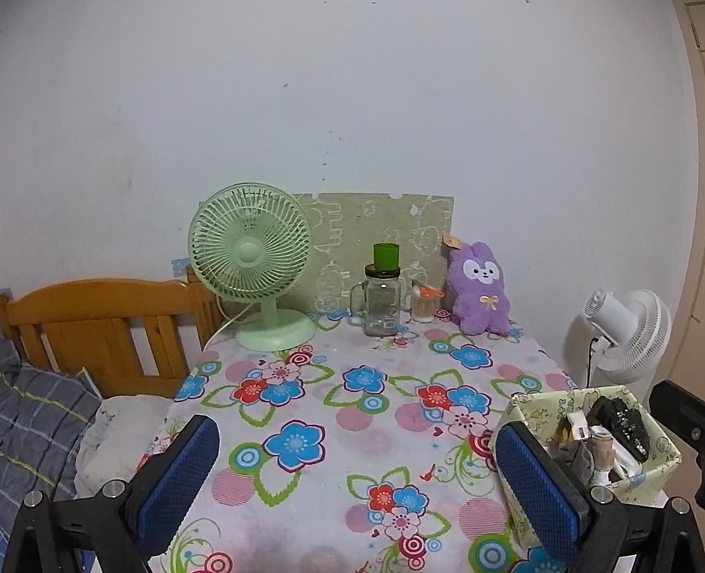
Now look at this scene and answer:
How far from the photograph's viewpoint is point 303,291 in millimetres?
802

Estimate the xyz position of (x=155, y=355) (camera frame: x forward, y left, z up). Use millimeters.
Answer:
(793, 546, -176)

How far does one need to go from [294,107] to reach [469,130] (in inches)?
15.82

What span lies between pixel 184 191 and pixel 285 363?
0.47 meters

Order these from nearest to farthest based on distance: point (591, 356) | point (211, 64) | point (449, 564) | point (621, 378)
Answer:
1. point (449, 564)
2. point (211, 64)
3. point (621, 378)
4. point (591, 356)

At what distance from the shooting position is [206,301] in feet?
2.45

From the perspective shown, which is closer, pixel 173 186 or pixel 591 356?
pixel 173 186

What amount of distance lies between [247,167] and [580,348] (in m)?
1.11

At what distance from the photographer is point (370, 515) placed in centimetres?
29.6

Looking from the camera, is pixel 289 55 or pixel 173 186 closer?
pixel 289 55

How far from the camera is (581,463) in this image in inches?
9.90

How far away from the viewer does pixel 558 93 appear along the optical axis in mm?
654

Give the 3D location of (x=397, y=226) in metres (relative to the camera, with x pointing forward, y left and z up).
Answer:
(0.768, -0.105, 0.139)

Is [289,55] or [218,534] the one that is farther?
[289,55]

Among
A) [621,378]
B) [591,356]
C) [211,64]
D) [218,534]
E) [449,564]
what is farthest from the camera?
[591,356]

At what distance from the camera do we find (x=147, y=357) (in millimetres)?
810

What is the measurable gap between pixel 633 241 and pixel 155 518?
1.23m

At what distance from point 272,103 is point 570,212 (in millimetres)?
801

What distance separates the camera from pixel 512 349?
628 millimetres

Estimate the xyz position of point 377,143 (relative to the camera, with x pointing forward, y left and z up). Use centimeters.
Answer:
(70.2, -5.5, 32.1)

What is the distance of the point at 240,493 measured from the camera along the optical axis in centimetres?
31.7

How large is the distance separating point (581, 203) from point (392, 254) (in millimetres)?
598

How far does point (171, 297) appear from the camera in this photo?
0.74 meters
